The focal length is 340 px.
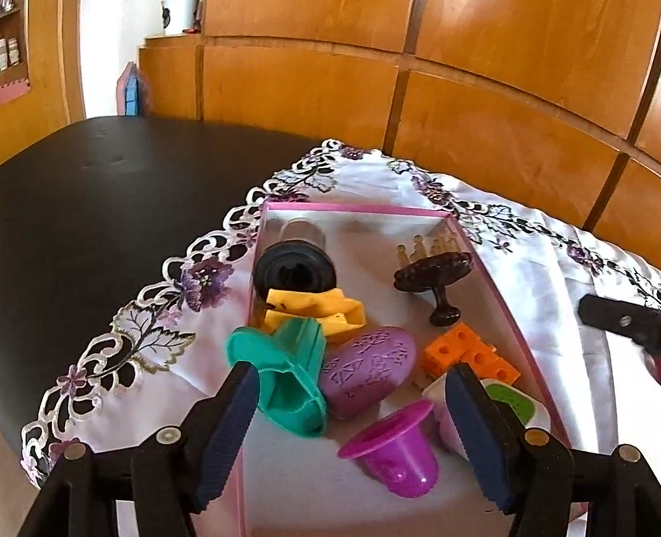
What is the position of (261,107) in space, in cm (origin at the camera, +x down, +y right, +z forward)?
(-29.4, -12.9, 57.0)

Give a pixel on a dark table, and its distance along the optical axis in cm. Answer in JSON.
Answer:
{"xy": [74, 198], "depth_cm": 36.8}

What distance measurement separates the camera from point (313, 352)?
19.0 centimetres

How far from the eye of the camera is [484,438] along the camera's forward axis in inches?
2.91

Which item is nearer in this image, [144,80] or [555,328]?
[555,328]

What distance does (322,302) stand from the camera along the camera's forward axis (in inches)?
9.18

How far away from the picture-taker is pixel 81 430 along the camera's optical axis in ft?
0.528

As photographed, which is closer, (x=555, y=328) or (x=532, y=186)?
(x=555, y=328)

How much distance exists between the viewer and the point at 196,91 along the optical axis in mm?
588

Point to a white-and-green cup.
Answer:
(510, 399)

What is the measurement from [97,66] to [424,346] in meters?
1.861

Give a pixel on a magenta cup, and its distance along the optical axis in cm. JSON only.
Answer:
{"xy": [399, 450], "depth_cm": 14.8}

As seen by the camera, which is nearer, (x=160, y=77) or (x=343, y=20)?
(x=343, y=20)

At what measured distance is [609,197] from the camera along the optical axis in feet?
1.429

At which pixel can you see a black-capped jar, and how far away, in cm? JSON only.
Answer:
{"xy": [294, 270], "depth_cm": 23.9}

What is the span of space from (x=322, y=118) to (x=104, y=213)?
14.90 inches

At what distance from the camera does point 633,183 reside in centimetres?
39.8

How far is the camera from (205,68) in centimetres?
54.9

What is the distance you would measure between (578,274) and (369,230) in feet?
0.890

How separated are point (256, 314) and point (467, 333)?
14.8 centimetres

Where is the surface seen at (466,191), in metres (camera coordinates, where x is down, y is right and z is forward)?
(-0.113, 0.196, 0.462)

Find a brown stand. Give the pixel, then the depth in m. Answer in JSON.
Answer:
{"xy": [438, 276], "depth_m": 0.242}
